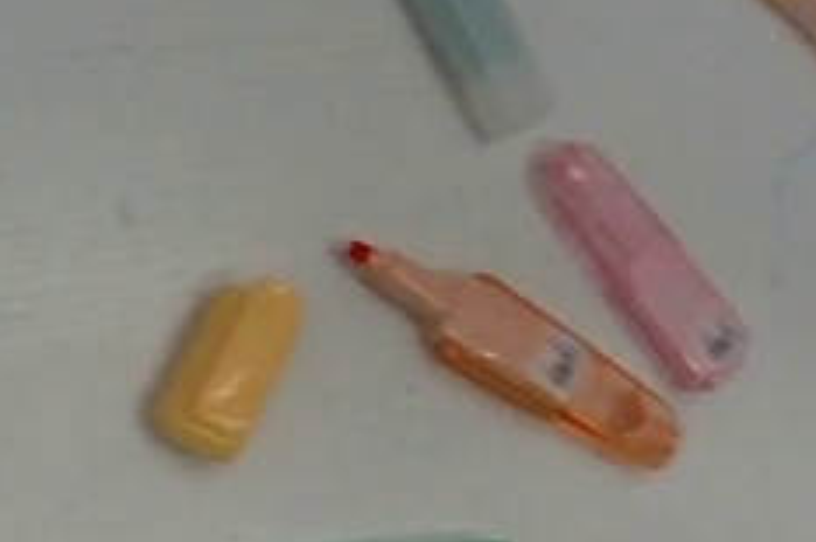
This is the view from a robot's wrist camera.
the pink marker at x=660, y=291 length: 86 millimetres
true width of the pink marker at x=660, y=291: 27 millimetres
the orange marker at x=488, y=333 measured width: 26 millimetres
